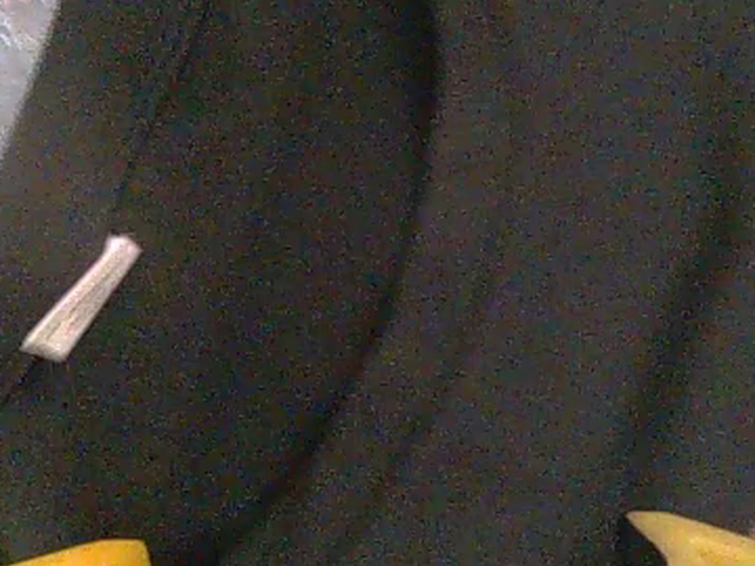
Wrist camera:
<question>If a divider is placed between the white tag at 80,298 and the collar, on which side of it in the image does the white tag at 80,298 end up, right or left?</question>
<answer>left</answer>
<question>If a zoomed-in crop is centered on the white tag at 80,298 and I want it on the collar instead, which way do I slide the crop, left or right?</question>
<answer>right</answer>
